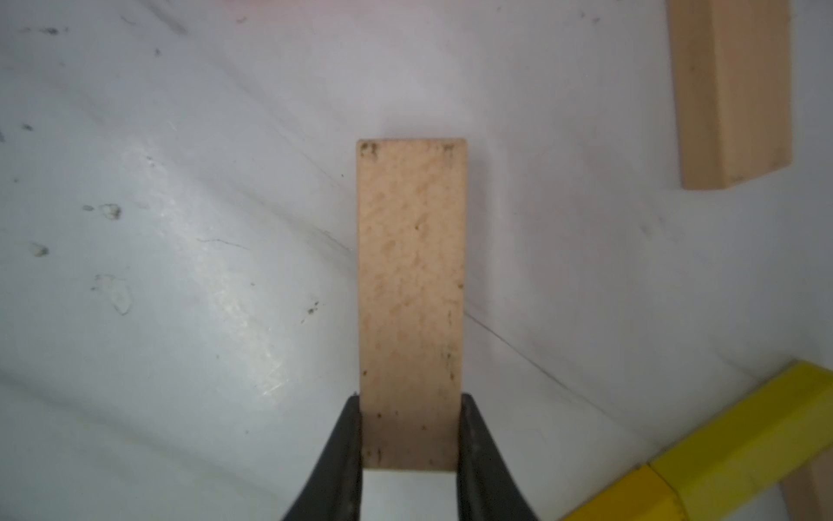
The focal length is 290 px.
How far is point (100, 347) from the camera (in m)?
0.096
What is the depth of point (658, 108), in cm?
11.2
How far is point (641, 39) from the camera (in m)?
0.107
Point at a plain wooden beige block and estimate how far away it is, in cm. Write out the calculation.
Location: (409, 172)
Endpoints: (411, 140), (411, 469)
Size in the image = 469 - 140 = 329 px
Physical size ~ 8.5 cm
Depth = focal length * physical size / size in the image = 290 * 8.5 / 329 = 7.5 cm
